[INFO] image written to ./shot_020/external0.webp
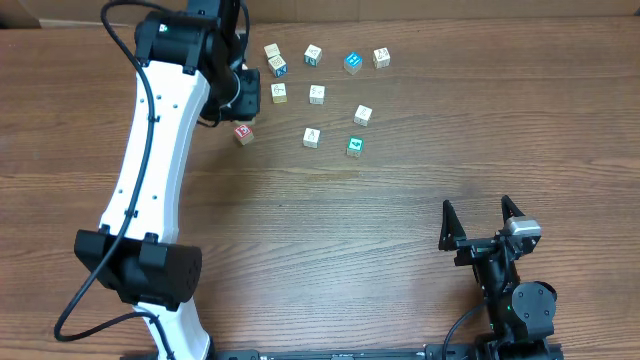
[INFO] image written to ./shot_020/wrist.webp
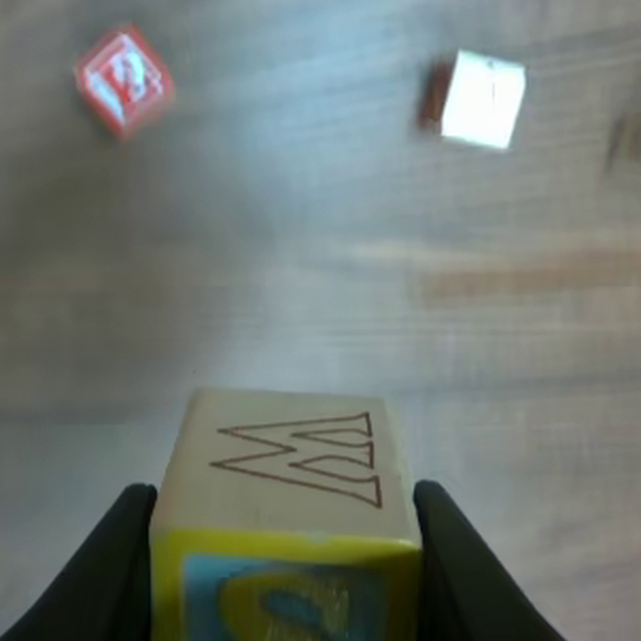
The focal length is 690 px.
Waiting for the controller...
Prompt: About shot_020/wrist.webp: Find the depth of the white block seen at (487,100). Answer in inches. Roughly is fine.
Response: approx. 11 in

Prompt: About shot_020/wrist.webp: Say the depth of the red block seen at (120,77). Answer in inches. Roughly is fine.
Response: approx. 11 in

